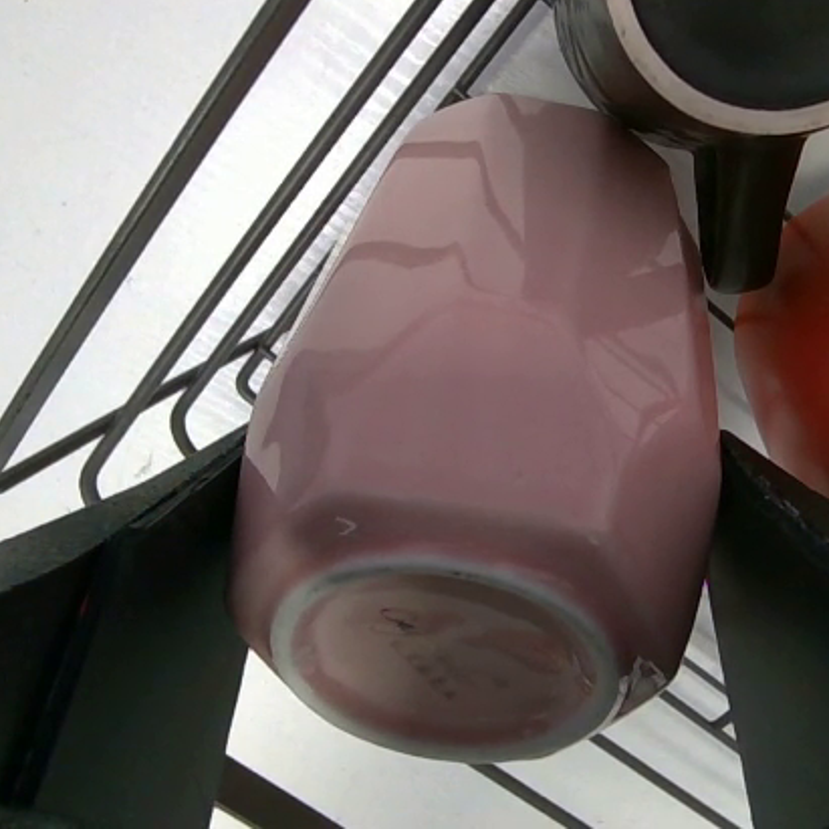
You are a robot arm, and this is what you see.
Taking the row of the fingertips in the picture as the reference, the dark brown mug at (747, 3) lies above it.
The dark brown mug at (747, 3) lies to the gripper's right.
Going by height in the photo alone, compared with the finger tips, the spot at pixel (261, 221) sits higher.
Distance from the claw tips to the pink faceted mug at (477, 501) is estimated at 5.7 cm.
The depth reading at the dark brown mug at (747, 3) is 10.8 cm.
